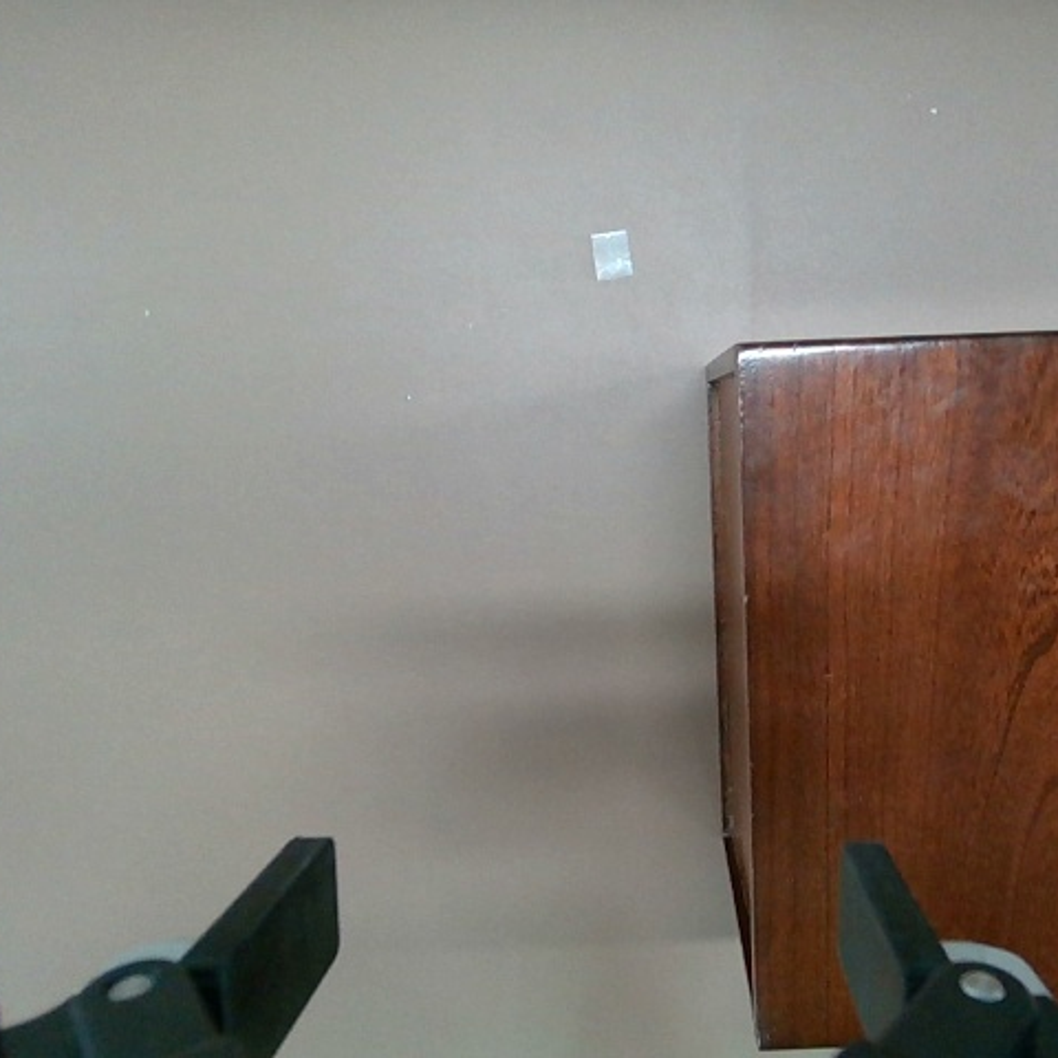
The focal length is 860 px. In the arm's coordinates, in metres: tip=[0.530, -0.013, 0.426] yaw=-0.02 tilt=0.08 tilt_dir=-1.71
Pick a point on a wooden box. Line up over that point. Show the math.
Wooden box: at (1012, 552)
Spot straight below the gripper: (635, 520)
Gap right in the image ≈ 0.175 m
Gap up in the image ≈ 0.014 m, ignoring height (the point only appears below the landing spot because of the viewpoint)
Image right, in the arm's axes = (cos(yaw), sin(yaw)) = (cos(-0.02), sin(-0.02)) = (1.000, -0.020)
Image up, in the arm's axes = (-sin(yaw), cos(yaw)) = (0.020, 1.000)
Move = gap right × image right + gap up × image up = 0.175 × (1.000, -0.020) + 0.014 × (0.020, 1.000) = (0.175, 0.011) m
Target = tip + move = (0.530, -0.013) + (0.175, 0.011) = (0.705, -0.002) m
Length of the move = √(0.175² + 0.011²) = 0.175 m
Lined up before moving (within 0.02 m)? 0.175 ≥ 0.02, so no
